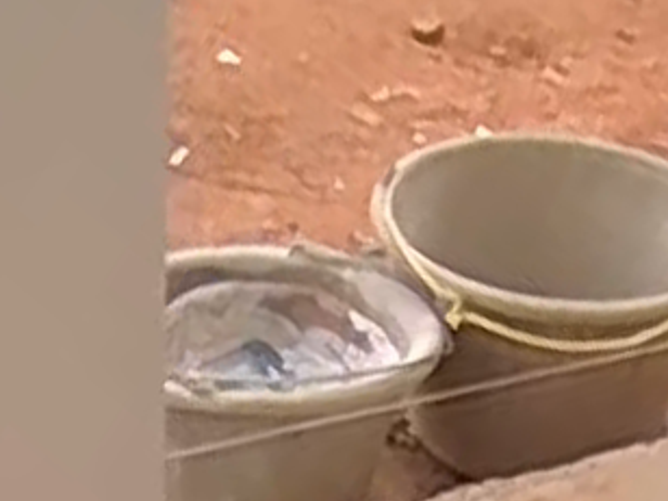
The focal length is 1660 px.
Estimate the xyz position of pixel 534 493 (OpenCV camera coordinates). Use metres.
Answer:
(0.126, 0.152, 1.036)

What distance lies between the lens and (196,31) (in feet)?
6.861

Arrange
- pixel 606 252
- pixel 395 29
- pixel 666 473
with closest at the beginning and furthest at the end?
1. pixel 666 473
2. pixel 606 252
3. pixel 395 29

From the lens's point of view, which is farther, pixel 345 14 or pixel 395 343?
pixel 345 14

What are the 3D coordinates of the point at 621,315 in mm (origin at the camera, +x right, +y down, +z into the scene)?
(199, 45, 1145)

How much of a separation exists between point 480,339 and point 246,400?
7.40 inches

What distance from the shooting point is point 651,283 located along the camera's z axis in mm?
1346

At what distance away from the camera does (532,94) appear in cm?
204.9

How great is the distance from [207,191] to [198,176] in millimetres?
38

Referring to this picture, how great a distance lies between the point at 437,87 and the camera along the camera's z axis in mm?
2012

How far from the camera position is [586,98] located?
6.816ft

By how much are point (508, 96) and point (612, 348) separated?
0.898m

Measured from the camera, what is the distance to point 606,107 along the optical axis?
80.27 inches

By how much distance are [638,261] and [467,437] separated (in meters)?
0.218

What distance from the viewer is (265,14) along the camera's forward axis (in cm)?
212.3

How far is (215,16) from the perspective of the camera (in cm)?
212.6

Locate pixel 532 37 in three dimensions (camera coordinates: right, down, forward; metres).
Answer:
(0.268, -0.287, 2.238)

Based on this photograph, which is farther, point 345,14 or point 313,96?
point 345,14

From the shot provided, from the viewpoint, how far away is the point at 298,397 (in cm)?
104.3

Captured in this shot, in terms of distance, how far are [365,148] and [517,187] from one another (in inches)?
21.22

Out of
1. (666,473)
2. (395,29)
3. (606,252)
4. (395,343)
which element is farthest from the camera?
(395,29)

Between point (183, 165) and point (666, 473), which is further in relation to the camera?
point (183, 165)

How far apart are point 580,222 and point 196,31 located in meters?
0.874
